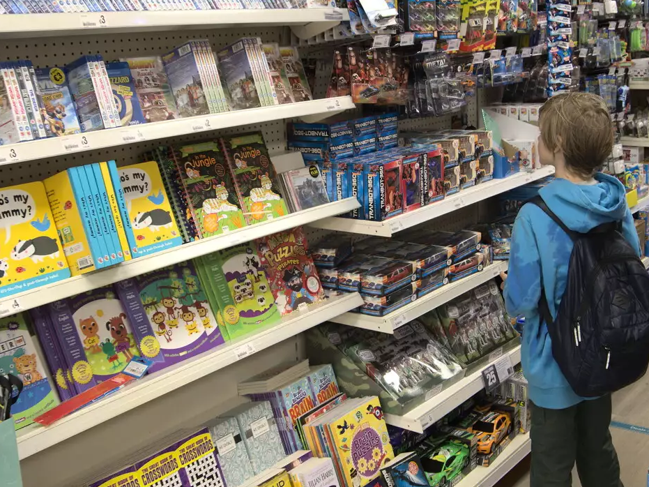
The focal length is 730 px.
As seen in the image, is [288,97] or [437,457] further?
[437,457]

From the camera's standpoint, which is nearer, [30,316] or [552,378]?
[30,316]

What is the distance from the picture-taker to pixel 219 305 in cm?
242

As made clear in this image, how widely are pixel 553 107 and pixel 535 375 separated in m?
0.92

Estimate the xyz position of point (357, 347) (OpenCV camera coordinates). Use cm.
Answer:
(14, 41, 295)

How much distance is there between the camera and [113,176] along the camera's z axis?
195 cm

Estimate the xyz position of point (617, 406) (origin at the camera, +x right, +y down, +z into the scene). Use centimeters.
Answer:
(161, 89, 399)

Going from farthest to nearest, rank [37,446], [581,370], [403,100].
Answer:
[403,100]
[581,370]
[37,446]

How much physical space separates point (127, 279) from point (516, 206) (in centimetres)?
217

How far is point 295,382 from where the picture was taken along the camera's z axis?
272cm

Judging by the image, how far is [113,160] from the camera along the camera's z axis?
2097 mm

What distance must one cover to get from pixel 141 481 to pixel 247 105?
1.19 m

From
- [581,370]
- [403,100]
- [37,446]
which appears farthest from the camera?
[403,100]

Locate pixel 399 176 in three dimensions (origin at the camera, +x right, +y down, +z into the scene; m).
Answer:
(0.28, -0.25, 2.71)

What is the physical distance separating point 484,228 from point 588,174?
1176 millimetres

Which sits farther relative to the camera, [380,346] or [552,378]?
[380,346]

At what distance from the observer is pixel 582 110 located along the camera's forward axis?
2350 mm

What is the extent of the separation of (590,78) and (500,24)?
122cm

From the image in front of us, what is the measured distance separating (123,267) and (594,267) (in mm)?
1458

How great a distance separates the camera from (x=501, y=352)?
133 inches

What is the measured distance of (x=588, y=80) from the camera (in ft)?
13.5

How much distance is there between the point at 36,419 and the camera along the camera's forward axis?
1.97 metres

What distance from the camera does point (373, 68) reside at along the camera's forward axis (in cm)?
267
